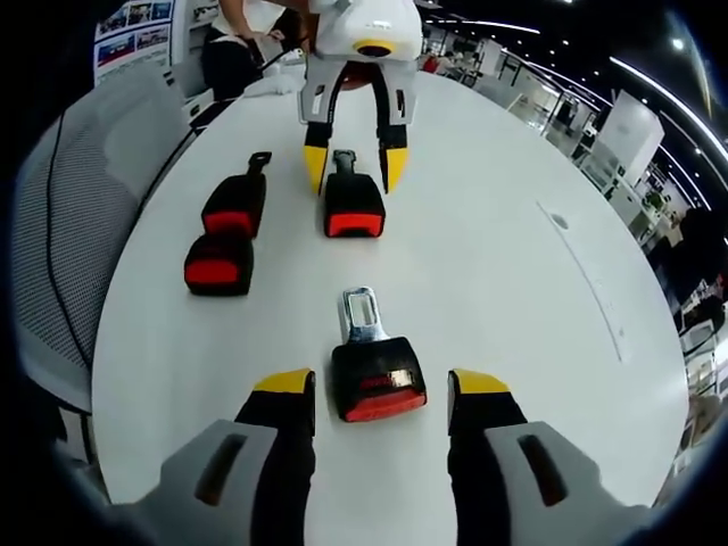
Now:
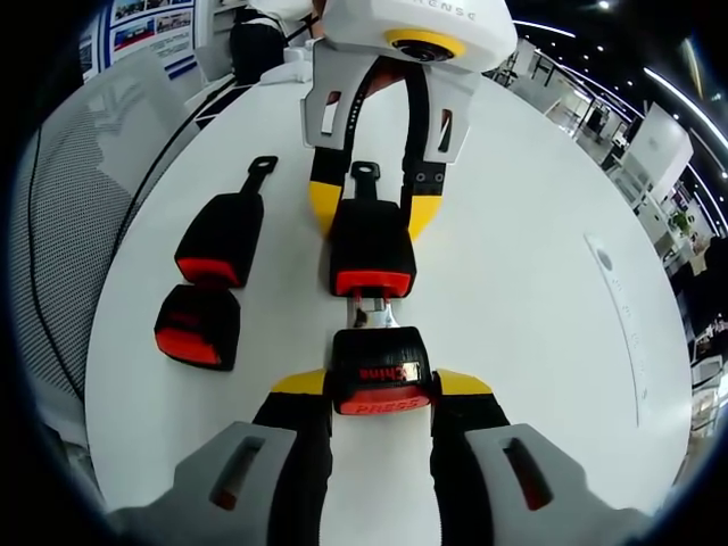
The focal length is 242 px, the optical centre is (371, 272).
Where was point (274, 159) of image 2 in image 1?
[269, 154]
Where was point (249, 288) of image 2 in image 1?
[259, 238]
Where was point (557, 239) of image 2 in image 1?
[513, 202]
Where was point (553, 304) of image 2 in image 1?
[511, 247]
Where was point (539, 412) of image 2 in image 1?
[513, 328]
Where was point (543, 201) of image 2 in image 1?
[498, 175]
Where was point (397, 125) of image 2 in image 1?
[368, 124]
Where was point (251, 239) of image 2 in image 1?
[261, 202]
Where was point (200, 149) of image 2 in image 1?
[201, 150]
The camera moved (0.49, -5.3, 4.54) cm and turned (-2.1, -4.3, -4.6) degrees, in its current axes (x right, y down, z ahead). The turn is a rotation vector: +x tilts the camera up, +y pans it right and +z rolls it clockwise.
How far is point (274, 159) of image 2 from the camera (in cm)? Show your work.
Match in image 1: (269, 154)
Lens distortion: too large to triangulate
Depth by eye ≈ 21.5 cm
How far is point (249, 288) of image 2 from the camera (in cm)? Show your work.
Match in image 1: (259, 238)
Lens distortion: too large to triangulate
Depth by eye ≈ 14.8 cm
